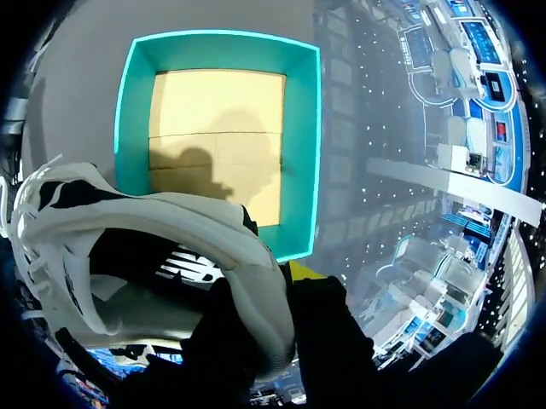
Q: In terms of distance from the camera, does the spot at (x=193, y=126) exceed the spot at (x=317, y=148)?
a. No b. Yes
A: b.
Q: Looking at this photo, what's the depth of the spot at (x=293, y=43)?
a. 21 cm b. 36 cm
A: a.
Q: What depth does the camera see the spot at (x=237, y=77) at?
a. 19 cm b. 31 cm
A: b.
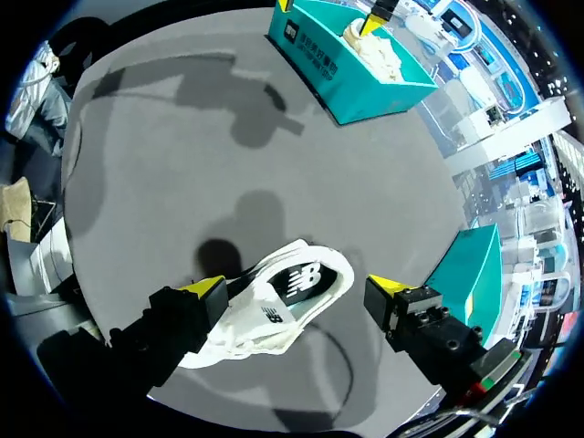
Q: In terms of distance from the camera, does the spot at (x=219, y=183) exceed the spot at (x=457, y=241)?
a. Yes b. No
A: b.
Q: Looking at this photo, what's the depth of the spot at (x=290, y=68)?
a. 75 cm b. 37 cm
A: b.
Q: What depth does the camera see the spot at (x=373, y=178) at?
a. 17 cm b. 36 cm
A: b.
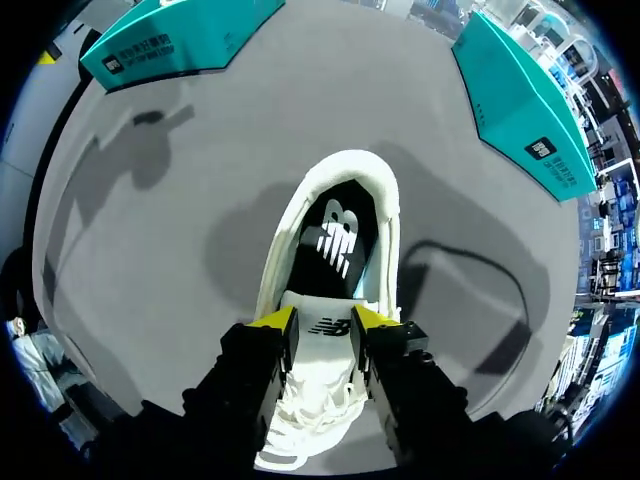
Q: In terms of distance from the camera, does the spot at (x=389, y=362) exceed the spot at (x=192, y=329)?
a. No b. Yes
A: a.
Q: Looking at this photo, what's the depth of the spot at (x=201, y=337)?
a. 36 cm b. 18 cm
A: b.
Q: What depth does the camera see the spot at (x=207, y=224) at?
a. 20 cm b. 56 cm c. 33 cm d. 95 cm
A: a.
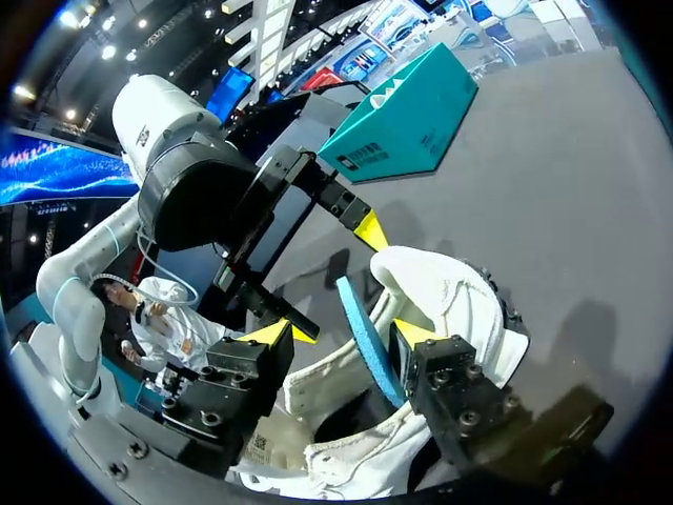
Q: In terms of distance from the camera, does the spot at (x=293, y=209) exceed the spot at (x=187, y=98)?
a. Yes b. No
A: a.
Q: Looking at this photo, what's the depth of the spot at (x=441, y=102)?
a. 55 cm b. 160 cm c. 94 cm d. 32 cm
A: d.
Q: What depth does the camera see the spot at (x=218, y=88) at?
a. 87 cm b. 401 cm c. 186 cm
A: b.
